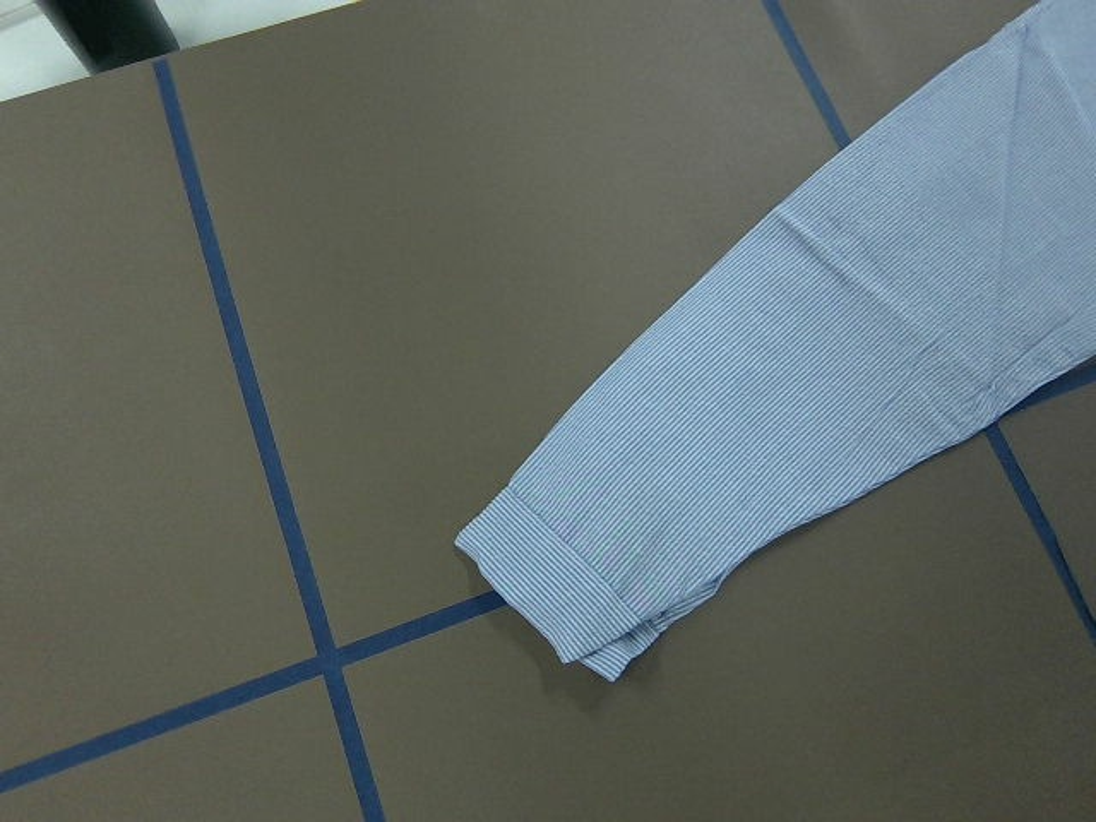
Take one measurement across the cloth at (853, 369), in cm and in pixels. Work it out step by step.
True size ≈ 17.1 cm
Edge pixels: (747, 234), (924, 459)
Size in the image = √((924 − 747)² + (459 − 234)²) = 286 px
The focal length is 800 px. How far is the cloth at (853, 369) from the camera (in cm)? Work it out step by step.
Depth = focal length × true size ÷ size in the image = 800 × 17.1 ÷ 286 = 47.8 cm
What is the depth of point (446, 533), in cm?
44.5
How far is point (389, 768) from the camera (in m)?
0.41
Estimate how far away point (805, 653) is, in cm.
43.4
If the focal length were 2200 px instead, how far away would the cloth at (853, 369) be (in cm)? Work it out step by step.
Depth = focal length × true size ÷ size in the image = 2200 × 17.1 ÷ 286 = 131.5 cm
